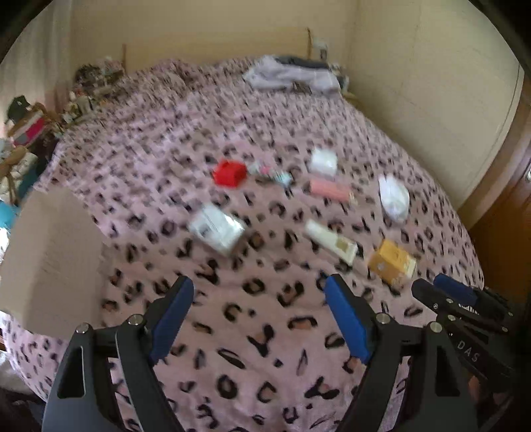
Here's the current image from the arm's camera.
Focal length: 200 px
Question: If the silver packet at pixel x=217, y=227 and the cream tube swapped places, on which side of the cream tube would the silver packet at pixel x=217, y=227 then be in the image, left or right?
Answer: right

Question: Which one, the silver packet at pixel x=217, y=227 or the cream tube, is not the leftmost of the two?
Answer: the cream tube

